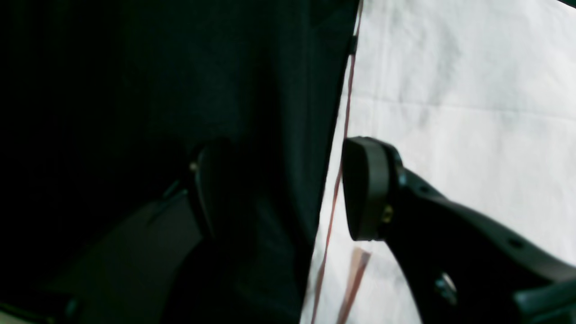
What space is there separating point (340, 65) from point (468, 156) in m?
0.118

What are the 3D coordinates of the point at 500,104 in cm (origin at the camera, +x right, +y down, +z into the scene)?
(15.2, -4.4, 17.7)

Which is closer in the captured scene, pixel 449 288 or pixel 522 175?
pixel 449 288

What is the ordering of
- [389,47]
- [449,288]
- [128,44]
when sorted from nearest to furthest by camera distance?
1. [449,288]
2. [128,44]
3. [389,47]

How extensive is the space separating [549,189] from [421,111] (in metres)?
0.095

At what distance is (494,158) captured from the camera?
169mm

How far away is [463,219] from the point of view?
0.058 m

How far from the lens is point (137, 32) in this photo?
0.152 metres

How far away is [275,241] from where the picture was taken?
0.169 m

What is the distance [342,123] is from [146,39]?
0.146m

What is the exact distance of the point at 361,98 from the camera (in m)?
0.199

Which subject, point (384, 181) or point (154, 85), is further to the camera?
point (154, 85)

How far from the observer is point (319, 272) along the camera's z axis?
162 millimetres

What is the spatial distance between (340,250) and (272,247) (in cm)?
4.6

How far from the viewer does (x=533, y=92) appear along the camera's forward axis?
0.175 meters

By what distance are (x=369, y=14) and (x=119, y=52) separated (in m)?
0.193

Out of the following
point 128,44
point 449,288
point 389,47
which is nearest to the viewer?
point 449,288

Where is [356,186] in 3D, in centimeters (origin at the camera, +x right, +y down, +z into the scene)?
(2.4, 0.8, 9.2)

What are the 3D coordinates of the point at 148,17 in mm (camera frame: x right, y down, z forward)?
(-91, -93, 153)

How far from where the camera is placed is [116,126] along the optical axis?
15.6 cm

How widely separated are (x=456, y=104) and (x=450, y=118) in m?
0.012

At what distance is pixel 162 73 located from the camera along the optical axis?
15.7 cm

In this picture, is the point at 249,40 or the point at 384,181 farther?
the point at 249,40
